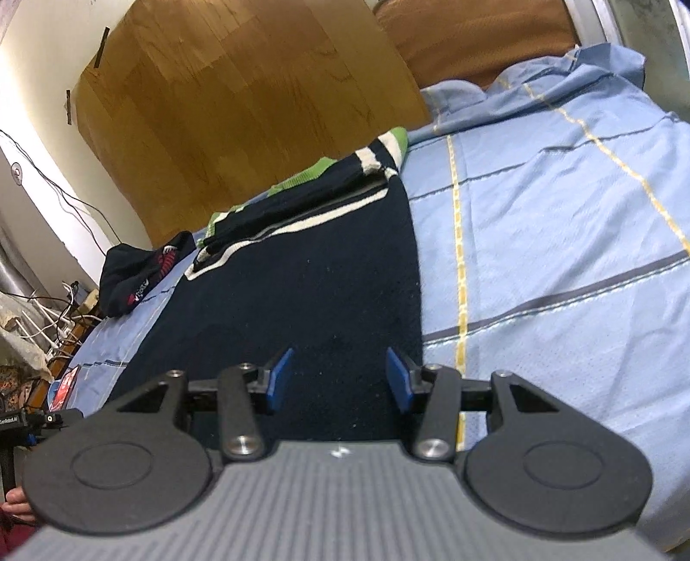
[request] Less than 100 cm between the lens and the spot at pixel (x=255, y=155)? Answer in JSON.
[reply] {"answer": true}
